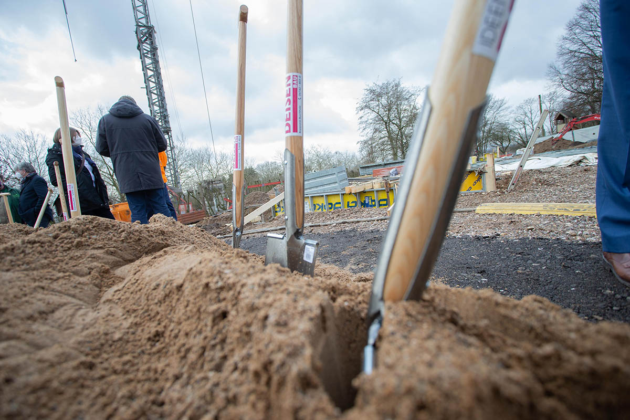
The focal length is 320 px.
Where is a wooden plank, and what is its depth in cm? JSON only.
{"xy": [538, 208], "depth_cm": 382.1}
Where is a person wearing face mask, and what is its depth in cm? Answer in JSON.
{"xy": [84, 176], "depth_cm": 314.8}
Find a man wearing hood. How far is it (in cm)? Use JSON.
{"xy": [134, 156], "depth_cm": 304.4}
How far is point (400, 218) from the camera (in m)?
1.073
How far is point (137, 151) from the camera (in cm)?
306.1
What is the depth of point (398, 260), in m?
1.078
